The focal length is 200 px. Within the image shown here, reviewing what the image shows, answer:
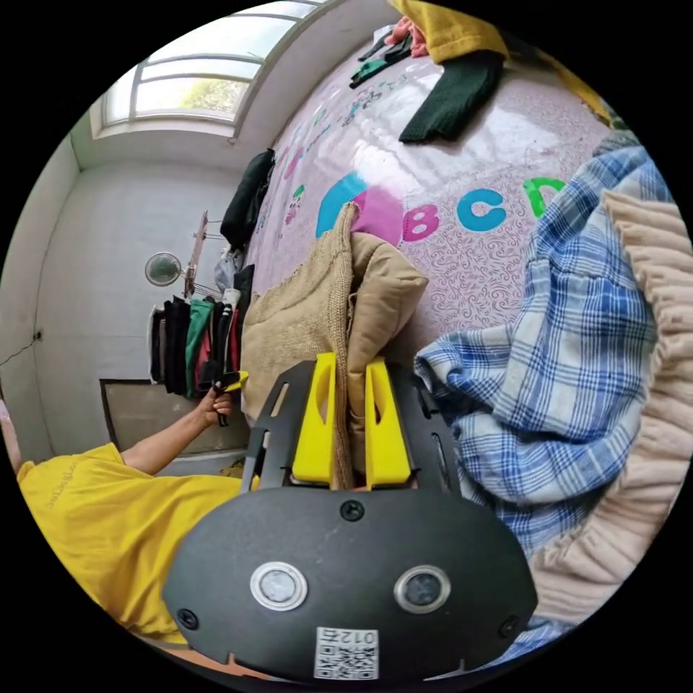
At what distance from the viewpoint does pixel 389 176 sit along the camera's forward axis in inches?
9.43

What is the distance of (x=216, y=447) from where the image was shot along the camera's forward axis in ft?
7.789

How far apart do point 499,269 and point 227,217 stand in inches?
61.93

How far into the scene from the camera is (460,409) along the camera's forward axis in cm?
14.1

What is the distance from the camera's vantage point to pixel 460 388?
0.131 metres

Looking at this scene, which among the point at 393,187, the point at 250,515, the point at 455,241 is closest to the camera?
the point at 250,515

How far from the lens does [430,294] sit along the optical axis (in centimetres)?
19.9

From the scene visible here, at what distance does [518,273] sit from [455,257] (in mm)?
67

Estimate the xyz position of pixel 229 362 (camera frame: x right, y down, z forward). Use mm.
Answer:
(-591, 39, 918)

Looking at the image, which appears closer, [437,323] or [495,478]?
[495,478]

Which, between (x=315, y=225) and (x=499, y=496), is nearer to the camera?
(x=499, y=496)

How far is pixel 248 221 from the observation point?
108.7cm

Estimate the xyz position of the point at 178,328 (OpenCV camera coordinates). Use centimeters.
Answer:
(-80.1, -12.1, 75.9)

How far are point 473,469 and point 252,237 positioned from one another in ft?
4.994

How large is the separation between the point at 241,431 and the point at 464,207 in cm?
319.5

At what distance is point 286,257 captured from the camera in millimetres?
537

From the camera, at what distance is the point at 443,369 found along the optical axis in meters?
0.139

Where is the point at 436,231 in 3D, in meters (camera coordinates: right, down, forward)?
(0.100, -0.137, 0.189)

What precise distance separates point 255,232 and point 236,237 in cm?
26.9

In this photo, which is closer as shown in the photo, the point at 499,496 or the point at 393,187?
the point at 499,496

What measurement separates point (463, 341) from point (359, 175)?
37.0 cm

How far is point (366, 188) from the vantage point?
280mm

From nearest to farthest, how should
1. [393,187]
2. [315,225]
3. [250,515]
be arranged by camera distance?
[250,515] < [393,187] < [315,225]
